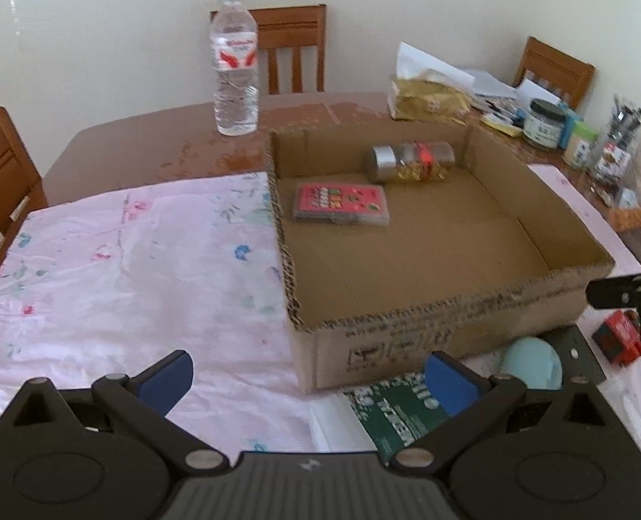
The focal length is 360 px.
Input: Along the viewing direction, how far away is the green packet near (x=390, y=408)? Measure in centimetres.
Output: Roughly 17.0 cm.
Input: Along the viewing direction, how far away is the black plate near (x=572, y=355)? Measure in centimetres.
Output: Roughly 22.9 cm.
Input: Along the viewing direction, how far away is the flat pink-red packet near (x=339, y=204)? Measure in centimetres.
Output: Roughly 32.7 cm.
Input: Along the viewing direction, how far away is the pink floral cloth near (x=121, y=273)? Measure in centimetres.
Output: Roughly 28.5 cm.
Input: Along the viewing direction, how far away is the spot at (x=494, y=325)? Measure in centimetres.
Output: Roughly 21.1 cm.
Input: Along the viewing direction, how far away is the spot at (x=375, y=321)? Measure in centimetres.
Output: Roughly 17.3 cm.
